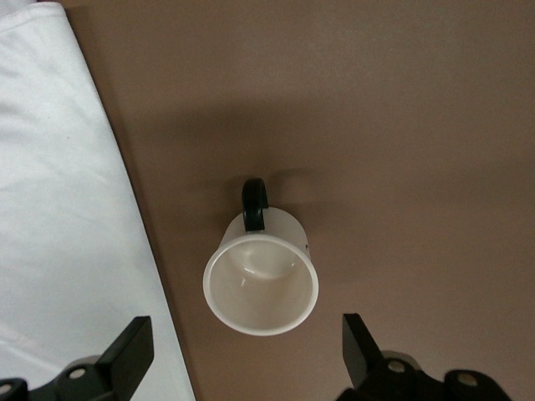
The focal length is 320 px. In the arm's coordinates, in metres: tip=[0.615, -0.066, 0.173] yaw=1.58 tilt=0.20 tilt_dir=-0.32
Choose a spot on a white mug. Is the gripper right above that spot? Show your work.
White mug: pixel (261, 277)
Going straight down, the gripper lands at: (263, 234)
Offset right in the picture ~ -0.009 m
Offset up in the picture ~ -0.080 m
Picture right, in the arm's axes = (cos(yaw), sin(yaw)) = (cos(1.58), sin(1.58)) = (-0.009, 1.000)
Picture up, in the arm's axes = (-sin(yaw), cos(yaw)) = (-1.000, -0.009)
Move = offset right * picture right + offset up * picture up = -0.009 * (-0.009, 1.000) + (-0.080) * (-1.000, -0.009) = (0.080, -0.008) m
Goal = tip + move = (0.615, -0.066) + (0.080, -0.008) = (0.695, -0.074) m
Distance to move = sqrt(0.080**2 + (-0.008)**2) = 0.080 m
Lined up (within 0.02 m)? 0.080 >= 0.02, so no
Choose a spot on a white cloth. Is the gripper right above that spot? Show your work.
White cloth: pixel (78, 273)
Going straight down, the gripper lands at: (263, 234)
Offset right in the picture ~ -0.218 m
Offset up in the picture ~ -0.080 m
Picture right, in the arm's axes = (cos(yaw), sin(yaw)) = (cos(1.58), sin(1.58)) = (-0.009, 1.000)
Picture up, in the arm's axes = (-sin(yaw), cos(yaw)) = (-1.000, -0.009)
Move = offset right * picture right + offset up * picture up = -0.218 * (-0.009, 1.000) + (-0.080) * (-1.000, -0.009) = (0.082, -0.217) m
Goal = tip + move = (0.615, -0.066) + (0.082, -0.217) = (0.697, -0.283) m
Distance to move = sqrt(0.082**2 + (-0.217)**2) = 0.232 m
Lined up (within 0.02 m)? 0.232 >= 0.02, so no
